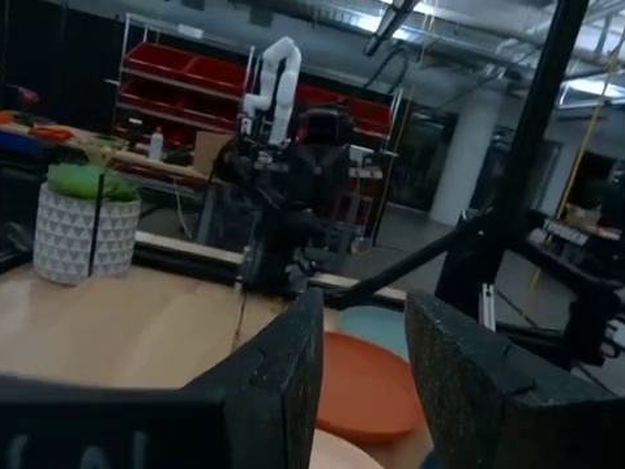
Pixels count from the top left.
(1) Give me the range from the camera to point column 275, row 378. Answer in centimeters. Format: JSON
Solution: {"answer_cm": 6.3}
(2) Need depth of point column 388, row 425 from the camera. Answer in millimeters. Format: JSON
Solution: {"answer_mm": 467}
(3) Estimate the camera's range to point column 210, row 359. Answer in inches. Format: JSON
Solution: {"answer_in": 17.9}
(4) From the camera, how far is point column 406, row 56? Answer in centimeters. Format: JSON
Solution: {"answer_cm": 508.0}
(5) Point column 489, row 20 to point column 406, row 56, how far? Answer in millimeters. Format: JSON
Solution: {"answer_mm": 990}
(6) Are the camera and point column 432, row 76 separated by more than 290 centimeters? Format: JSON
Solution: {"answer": true}
